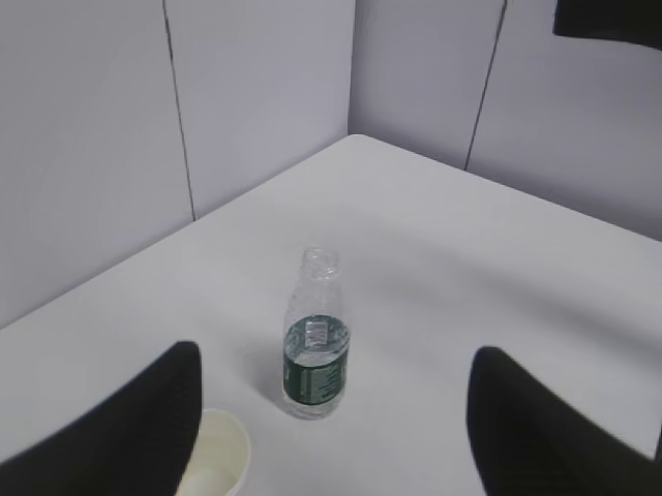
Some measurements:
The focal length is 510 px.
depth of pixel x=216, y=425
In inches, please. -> About 15.0 inches.
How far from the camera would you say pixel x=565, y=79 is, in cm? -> About 74.6 centimetres.
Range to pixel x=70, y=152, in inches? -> About 21.2 inches.
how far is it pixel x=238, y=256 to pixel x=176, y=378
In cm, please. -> About 57.0 centimetres.
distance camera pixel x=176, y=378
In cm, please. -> About 10.0 centimetres.
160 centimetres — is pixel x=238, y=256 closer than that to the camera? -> Yes.
